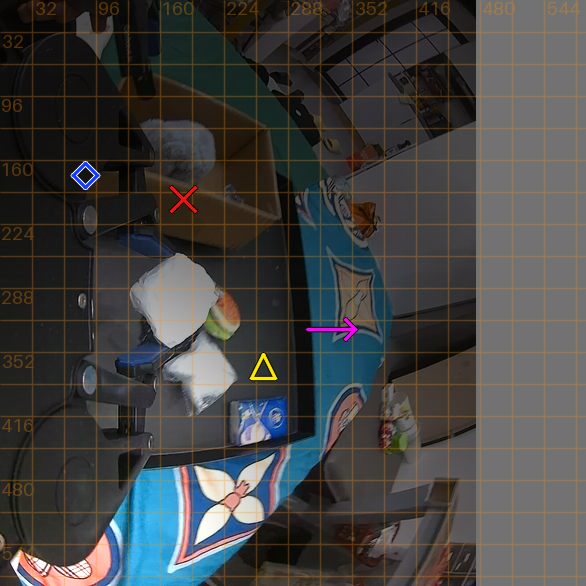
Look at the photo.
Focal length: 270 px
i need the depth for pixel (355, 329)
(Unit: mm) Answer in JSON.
{"estimate_mm": 507}
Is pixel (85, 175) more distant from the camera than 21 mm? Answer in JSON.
{"estimate": true}
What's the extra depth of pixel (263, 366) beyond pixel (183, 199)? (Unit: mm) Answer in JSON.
{"estimate_mm": 118}
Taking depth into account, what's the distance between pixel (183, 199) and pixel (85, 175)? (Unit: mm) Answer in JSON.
{"estimate_mm": 189}
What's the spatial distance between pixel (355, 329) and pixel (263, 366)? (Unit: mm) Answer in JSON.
{"estimate_mm": 260}
